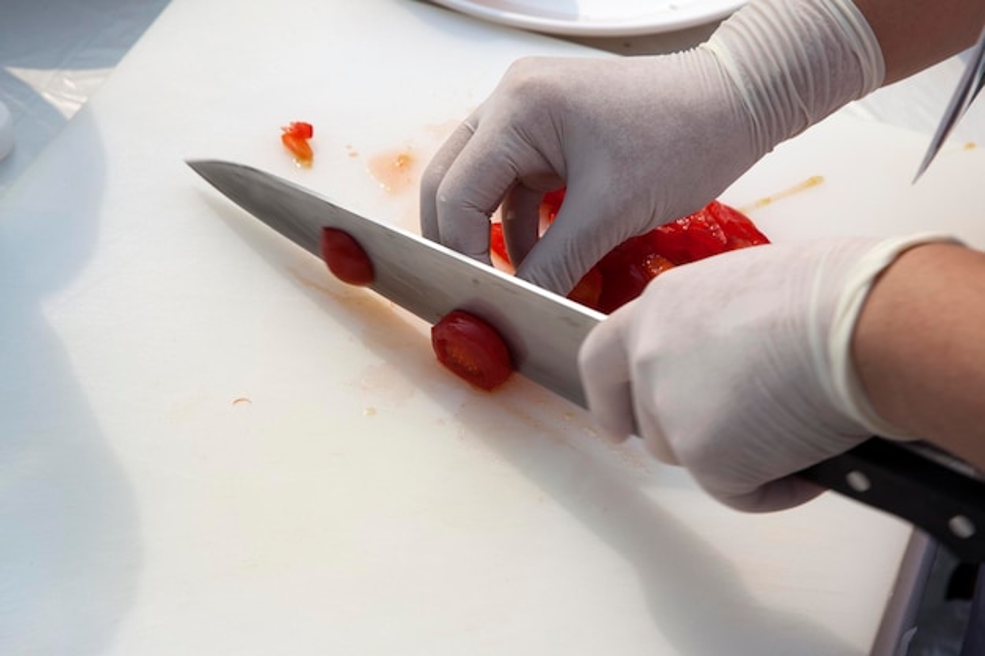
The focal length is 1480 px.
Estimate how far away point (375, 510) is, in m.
0.618
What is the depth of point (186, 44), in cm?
77.8
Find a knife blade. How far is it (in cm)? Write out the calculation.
Location: (425, 274)
Edge pixels: (199, 161), (576, 353)
Size in pixels = √((576 − 199)² + (353 − 161)²) = 423 px
Physical size ≈ 18.0 cm
Distance from the camera = focal length × physical size / size in pixels = 1480 × 18.0 / 423 = 63.0 cm
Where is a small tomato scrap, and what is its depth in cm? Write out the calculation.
Location: (471, 350)
Edge pixels: (438, 321), (505, 379)
Size in pixels = √((505 − 438)² + (379 − 321)²) = 89 px
Physical size ≈ 3.8 cm
Distance from the camera = focal length × physical size / size in pixels = 1480 × 3.8 / 89 = 63.2 cm
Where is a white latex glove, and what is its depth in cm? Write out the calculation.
Location: (743, 365)
Edge pixels: (608, 431), (938, 239)
Size in pixels = √((938 − 608)² + (431 − 239)²) = 382 px
Physical size ≈ 13.4 cm
Distance from the camera = focal length × physical size / size in pixels = 1480 × 13.4 / 382 = 51.9 cm
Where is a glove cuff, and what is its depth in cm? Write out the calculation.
Location: (847, 326)
Edge pixels: (850, 417), (880, 241)
Size in pixels = √((880 − 850)² + (417 − 241)²) = 179 px
Physical size ≈ 5.9 cm
Distance from the camera = focal length × physical size / size in pixels = 1480 × 5.9 / 179 = 48.8 cm
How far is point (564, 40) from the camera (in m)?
0.803
